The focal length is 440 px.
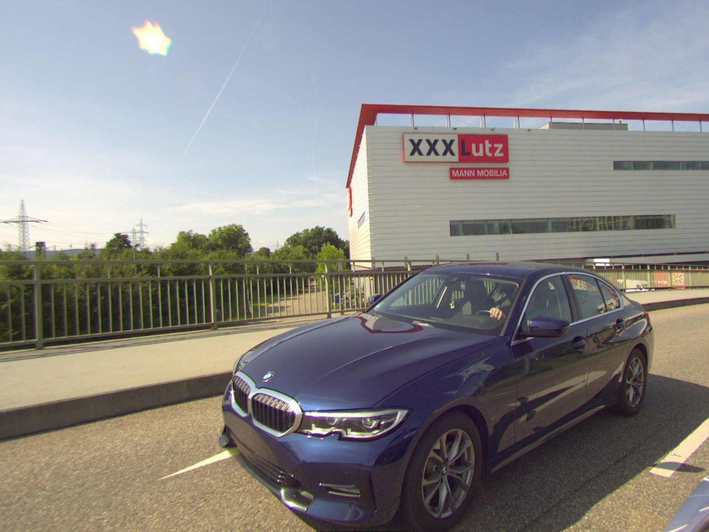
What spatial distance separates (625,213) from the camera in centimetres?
7576

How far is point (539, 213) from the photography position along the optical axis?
7287 centimetres

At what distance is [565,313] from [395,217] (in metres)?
65.2

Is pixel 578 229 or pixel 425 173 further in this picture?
pixel 578 229

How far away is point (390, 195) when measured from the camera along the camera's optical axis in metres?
68.4

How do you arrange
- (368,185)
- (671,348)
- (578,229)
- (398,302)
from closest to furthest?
(398,302) → (671,348) → (368,185) → (578,229)

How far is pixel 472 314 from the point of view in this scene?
188 inches

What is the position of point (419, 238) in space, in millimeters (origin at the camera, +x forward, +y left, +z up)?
(69200, -10412, 4139)

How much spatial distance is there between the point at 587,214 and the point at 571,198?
155 inches

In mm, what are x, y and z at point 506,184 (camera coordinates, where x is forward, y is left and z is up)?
(71841, -25239, 12998)

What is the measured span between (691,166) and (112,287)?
93.0 metres

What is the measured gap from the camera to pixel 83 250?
26.9 m

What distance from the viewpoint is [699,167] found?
78315mm

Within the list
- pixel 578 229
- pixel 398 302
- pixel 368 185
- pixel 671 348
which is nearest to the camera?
pixel 398 302

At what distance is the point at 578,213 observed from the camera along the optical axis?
2918 inches

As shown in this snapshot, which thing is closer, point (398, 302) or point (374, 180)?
point (398, 302)

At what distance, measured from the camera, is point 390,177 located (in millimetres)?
68311

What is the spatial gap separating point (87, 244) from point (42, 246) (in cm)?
388

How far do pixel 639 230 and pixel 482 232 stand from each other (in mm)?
29494

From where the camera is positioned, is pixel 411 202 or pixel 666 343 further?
pixel 411 202

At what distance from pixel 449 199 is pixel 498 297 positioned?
222 feet

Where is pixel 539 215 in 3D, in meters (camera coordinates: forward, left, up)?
(72.83, -31.21, 8.11)

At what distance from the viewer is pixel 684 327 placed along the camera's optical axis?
30.8 feet
